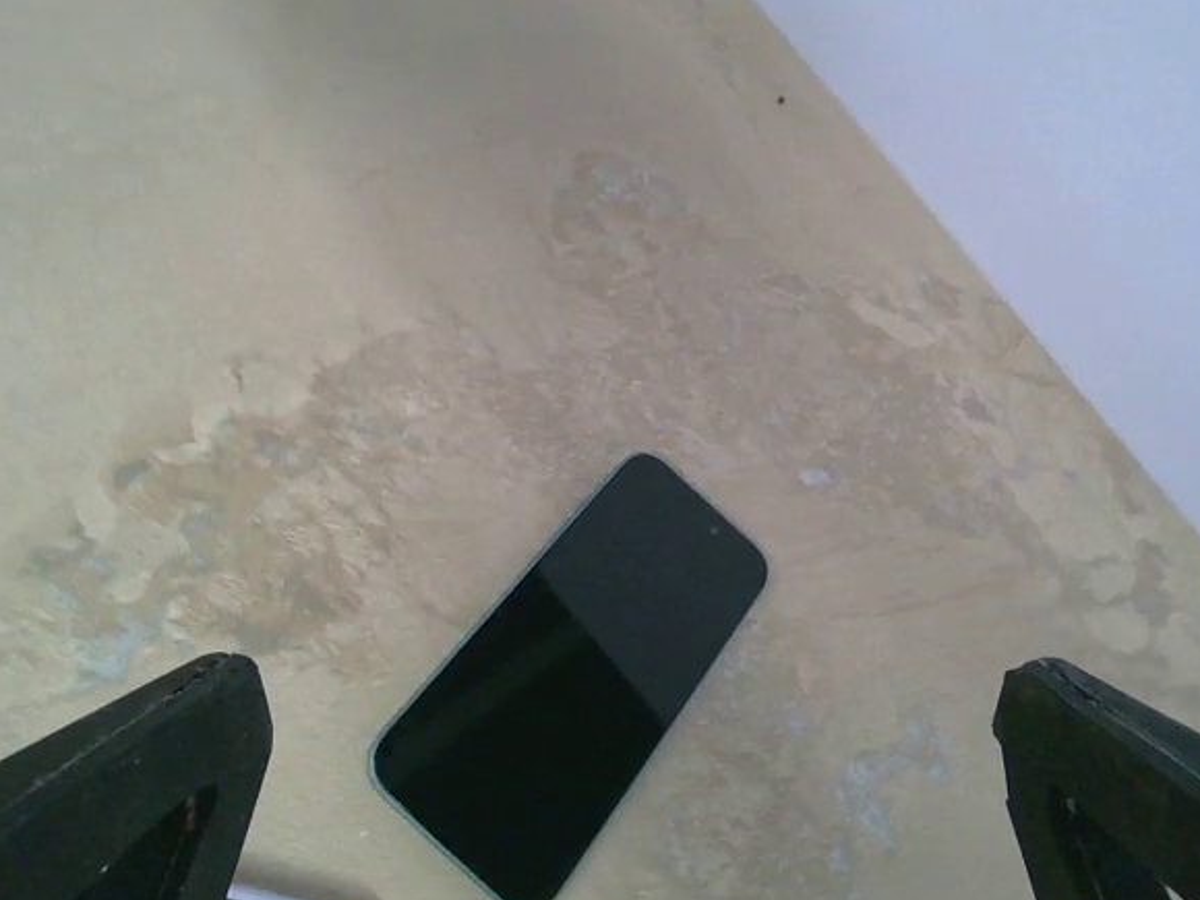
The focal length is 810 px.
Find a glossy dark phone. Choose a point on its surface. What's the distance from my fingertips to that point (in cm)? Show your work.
Where the fingertips would meet: pixel (630, 703), depth ≈ 9.6 cm
Glossy dark phone: pixel (512, 758), depth ≈ 24.8 cm
Forward = object depth − fingertip depth = 24.8 − 9.6 = 15.2 cm
Right of the fingertips ≈ -3.5 cm
Down from the fingertips ≈ 7.0 cm
Distance = √(forward² + right² + down²) = √(15.2² + (-3.5)² + 7.0²) = 17.1 cm
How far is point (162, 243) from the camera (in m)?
0.275
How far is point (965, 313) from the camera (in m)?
0.428
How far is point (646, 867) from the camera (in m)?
0.255
